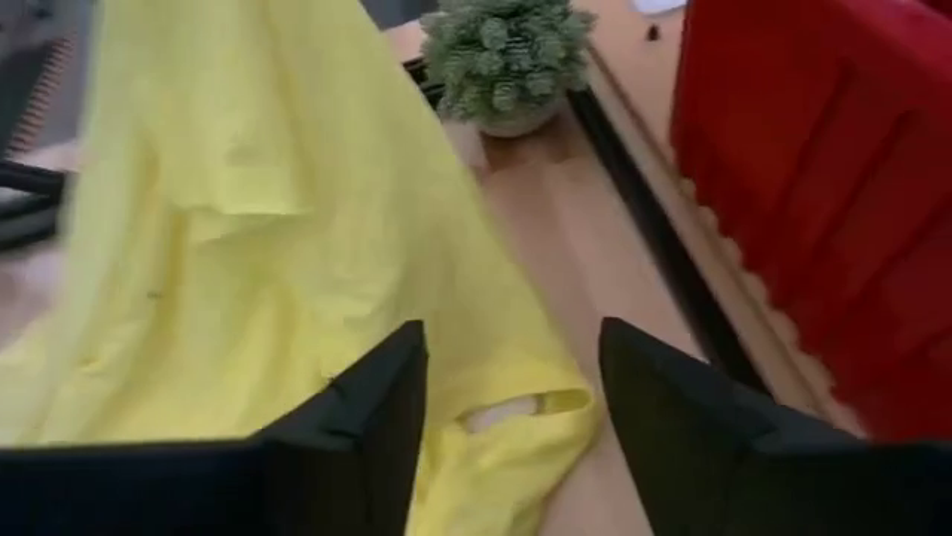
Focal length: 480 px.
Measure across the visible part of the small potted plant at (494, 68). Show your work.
Physical span ≈ 13.7 cm
Edge pixels: (426, 68), (585, 68)
Apparent span = 585 - 426 = 159 px
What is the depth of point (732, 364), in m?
0.310
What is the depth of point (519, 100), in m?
0.393
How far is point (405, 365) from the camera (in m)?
0.080
